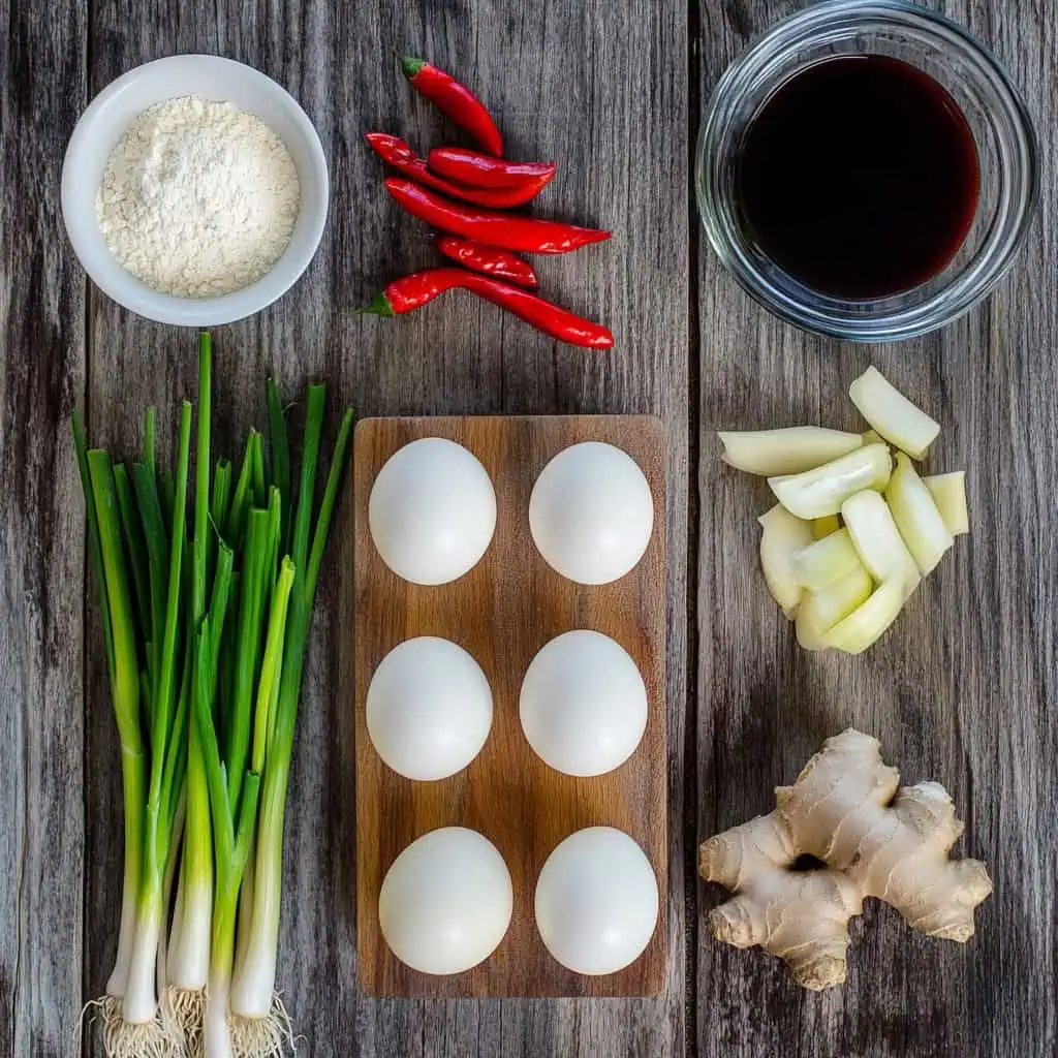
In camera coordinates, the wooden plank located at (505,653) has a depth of 63.2 cm.
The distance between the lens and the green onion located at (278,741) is 62.8 cm.
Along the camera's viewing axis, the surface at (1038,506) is 65.7 cm out.
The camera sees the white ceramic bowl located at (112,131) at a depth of 62.9 cm.
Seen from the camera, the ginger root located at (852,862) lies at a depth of 62.3 cm.
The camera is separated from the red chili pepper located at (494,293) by 64.3 cm.
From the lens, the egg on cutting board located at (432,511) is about 58.8 cm away.
